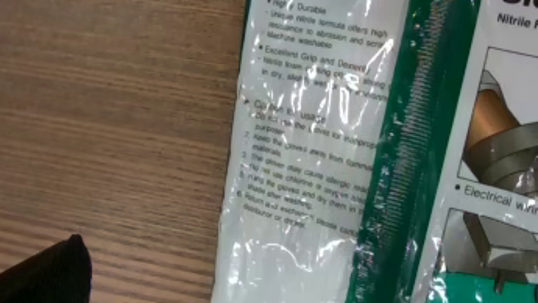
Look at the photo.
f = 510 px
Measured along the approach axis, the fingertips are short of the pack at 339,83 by 0.071 metres.
